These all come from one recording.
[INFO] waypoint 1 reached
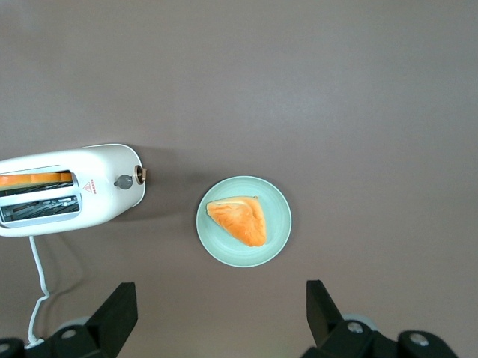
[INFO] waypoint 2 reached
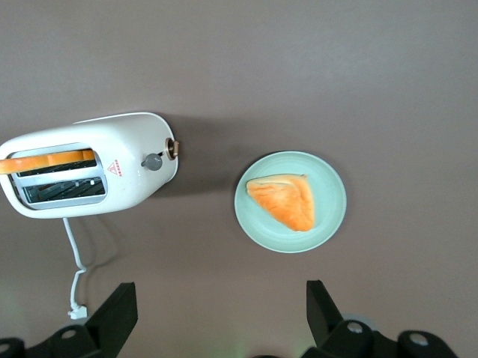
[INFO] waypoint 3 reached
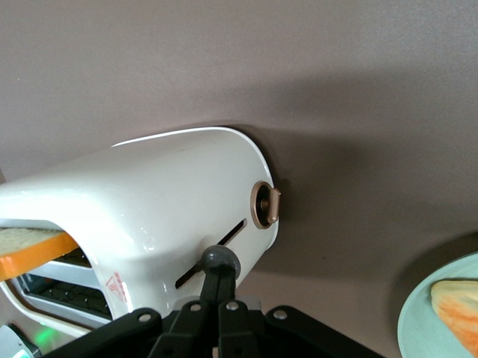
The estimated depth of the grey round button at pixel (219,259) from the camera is 160 mm.
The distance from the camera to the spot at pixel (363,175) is 241 mm.
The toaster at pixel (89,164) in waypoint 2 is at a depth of 416 mm.
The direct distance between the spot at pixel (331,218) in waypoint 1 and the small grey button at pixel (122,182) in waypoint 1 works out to 434 mm.
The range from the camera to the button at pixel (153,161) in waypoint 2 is 404 mm.
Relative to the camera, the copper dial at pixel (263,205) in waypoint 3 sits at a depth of 242 mm.
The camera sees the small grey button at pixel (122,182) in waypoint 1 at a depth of 473 mm.
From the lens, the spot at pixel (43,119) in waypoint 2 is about 566 mm away.
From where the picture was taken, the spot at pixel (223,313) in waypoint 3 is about 106 mm away.
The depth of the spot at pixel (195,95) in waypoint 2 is 517 mm.
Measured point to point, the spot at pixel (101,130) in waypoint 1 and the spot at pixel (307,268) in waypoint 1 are 542 mm apart.
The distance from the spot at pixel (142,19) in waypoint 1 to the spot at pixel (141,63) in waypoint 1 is 87 mm.
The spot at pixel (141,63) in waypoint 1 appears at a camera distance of 588 mm.
